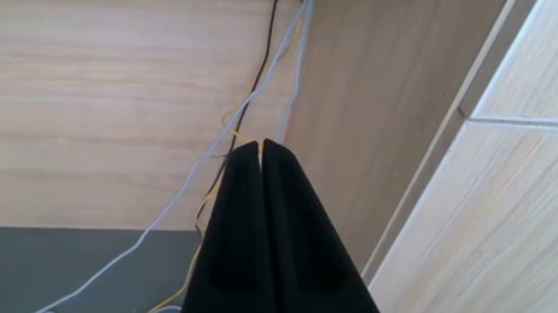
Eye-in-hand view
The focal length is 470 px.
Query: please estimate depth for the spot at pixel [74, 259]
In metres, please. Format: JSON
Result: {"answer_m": 1.055}
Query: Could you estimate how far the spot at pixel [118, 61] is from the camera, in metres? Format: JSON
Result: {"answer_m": 0.822}
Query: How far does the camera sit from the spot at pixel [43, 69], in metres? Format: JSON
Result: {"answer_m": 0.816}
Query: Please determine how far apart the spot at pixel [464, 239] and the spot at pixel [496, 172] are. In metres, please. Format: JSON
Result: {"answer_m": 0.082}
